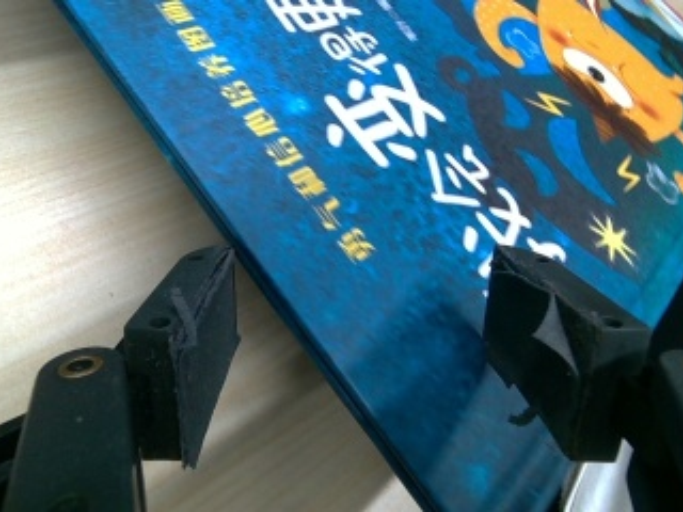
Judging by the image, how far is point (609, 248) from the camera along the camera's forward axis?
0.16m

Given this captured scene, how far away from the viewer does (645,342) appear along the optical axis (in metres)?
0.07

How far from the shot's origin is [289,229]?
10.2 cm

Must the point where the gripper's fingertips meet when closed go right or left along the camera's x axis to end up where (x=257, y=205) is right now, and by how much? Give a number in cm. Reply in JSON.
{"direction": "left", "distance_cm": 2.4}

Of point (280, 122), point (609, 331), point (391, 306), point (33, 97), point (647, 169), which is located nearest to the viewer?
point (609, 331)

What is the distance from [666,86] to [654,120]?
0.03 meters

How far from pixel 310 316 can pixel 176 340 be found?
0.03 meters

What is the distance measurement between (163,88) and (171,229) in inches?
1.93

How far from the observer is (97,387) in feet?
0.20

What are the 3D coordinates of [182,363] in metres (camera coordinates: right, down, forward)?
(-0.024, 0.016, 0.068)

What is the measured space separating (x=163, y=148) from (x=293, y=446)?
89mm

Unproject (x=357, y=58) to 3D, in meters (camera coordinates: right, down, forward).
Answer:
(0.005, -0.067, 0.157)

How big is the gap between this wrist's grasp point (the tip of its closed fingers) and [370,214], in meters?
0.02

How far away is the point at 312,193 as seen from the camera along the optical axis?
4.43 inches

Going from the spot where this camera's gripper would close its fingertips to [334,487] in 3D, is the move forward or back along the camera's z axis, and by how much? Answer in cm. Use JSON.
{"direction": "forward", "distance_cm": 1.9}

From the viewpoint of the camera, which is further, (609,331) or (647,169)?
(647,169)

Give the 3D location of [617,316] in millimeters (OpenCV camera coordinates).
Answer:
(43, 10, 74)

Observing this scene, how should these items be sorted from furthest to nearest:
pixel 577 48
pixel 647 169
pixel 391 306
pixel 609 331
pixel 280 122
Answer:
pixel 577 48, pixel 647 169, pixel 280 122, pixel 391 306, pixel 609 331

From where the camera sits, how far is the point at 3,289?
0.12m

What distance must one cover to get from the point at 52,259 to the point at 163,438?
0.09 meters

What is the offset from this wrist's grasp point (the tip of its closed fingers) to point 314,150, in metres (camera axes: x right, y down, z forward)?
(-0.012, -0.035, 0.008)

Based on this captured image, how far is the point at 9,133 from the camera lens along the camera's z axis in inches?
5.44

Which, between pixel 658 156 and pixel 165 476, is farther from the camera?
pixel 658 156

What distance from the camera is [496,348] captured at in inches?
3.92

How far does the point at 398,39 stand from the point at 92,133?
0.366 ft

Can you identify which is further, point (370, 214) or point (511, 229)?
point (511, 229)

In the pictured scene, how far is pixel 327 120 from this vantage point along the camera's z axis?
0.13 m
